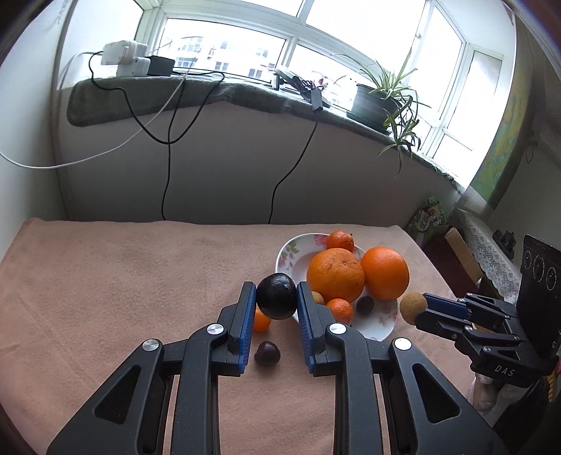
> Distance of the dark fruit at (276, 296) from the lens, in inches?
4.4 inches
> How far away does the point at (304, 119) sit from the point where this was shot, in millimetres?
387 millimetres
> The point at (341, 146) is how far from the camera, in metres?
0.459 metres
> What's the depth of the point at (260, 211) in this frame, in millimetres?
501 millimetres
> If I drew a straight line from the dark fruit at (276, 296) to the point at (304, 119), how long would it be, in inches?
15.1 inches
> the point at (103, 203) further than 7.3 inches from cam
yes
